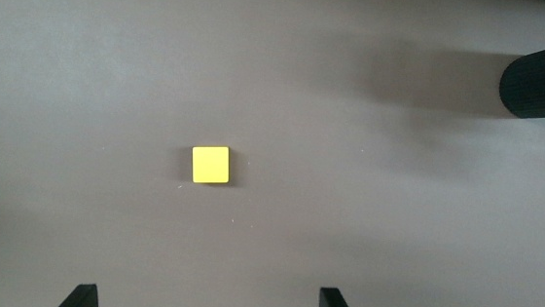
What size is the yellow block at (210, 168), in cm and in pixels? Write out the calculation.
Actual size ≈ 5.0 cm
Endpoints: (210, 146), (210, 182)
Size in pixels = 182 - 146 = 36 px
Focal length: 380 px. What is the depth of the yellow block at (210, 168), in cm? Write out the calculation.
Depth = focal length · actual size / size in pixels = 380 · 5.0 / 36 = 52.8 cm
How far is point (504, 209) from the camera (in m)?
0.576
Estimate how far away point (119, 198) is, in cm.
57.2
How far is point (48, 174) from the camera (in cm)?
56.9
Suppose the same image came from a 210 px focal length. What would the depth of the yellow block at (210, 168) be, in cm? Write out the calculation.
Depth = focal length · actual size / size in pixels = 210 · 5.0 / 36 = 29.2 cm
